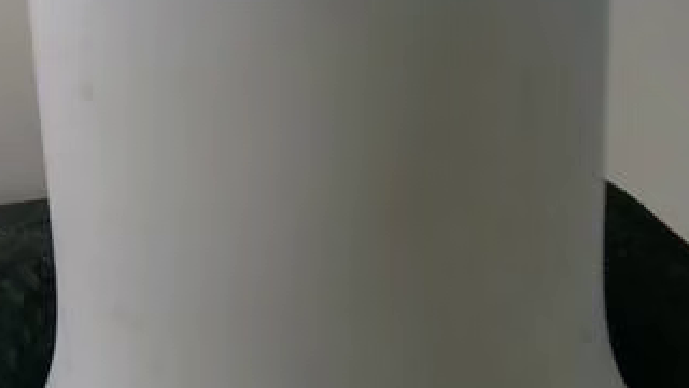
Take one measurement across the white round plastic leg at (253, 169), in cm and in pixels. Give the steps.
True size ≈ 3.9 cm
Opposite edges: (48, 171), (602, 168)
Size in pixels = √((602 - 48)² + (171 - 168)²) = 554 px
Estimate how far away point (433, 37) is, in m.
0.059
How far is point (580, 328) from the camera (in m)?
0.062
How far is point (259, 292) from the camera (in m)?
0.056
